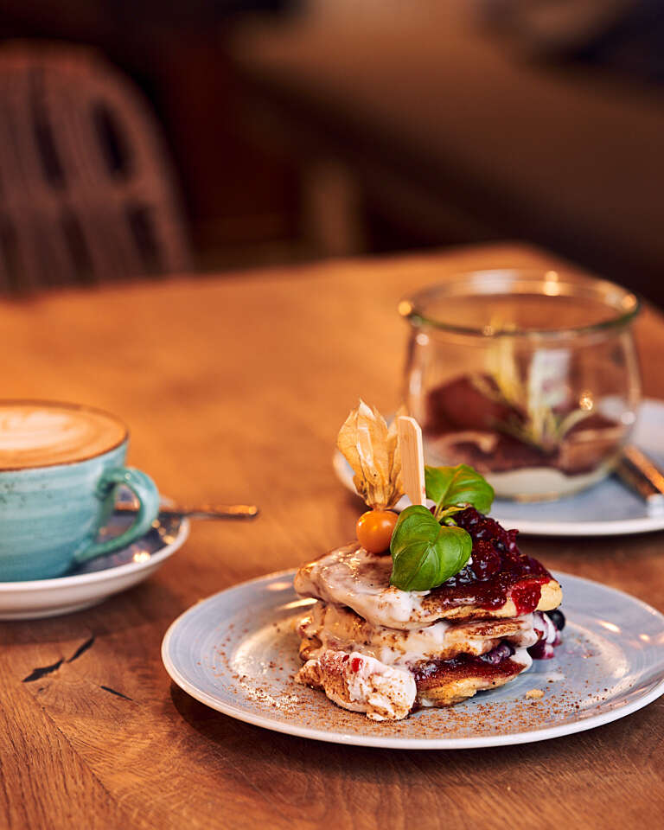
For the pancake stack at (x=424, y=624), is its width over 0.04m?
yes
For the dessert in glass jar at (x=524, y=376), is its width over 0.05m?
yes
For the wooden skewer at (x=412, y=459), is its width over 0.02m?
no
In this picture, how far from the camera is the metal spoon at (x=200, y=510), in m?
Roughly 0.856m from the viewpoint.
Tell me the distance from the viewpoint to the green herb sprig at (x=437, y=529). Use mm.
That's 673mm.
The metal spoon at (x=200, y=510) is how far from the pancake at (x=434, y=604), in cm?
They're about 20.8cm apart.
